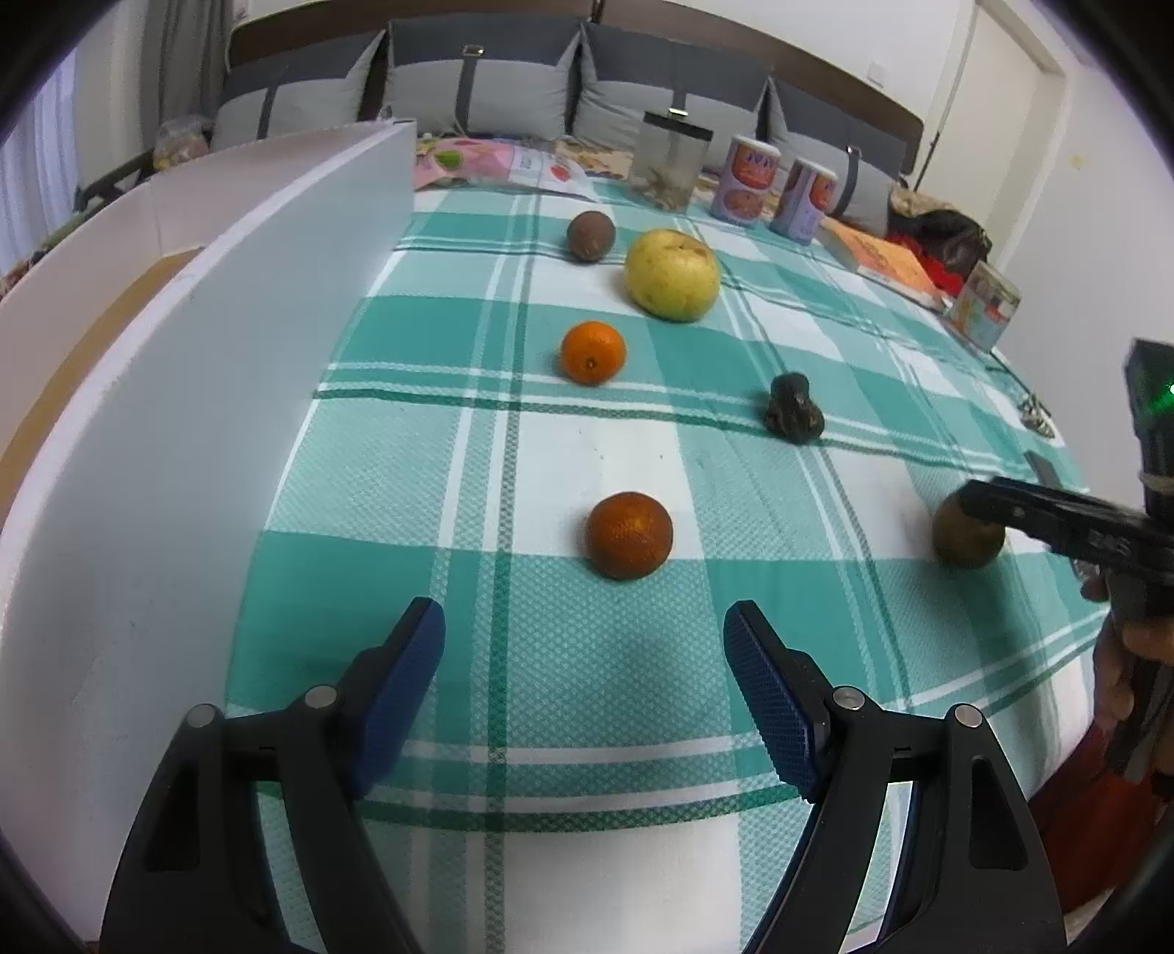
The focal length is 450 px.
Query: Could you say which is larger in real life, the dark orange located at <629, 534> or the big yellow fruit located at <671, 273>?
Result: big yellow fruit
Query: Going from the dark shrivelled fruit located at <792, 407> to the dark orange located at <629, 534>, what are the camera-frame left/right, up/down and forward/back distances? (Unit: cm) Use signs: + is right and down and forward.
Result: -9, +6, -6
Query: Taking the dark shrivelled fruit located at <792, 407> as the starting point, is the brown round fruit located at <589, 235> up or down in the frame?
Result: up
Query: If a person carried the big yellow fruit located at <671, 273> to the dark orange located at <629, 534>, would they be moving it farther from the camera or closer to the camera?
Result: closer
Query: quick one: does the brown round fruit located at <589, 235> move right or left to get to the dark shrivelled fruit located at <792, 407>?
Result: right
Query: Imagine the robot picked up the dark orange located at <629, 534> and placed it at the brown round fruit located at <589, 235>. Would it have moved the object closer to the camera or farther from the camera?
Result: farther
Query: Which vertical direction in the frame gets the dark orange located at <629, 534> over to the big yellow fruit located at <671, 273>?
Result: up
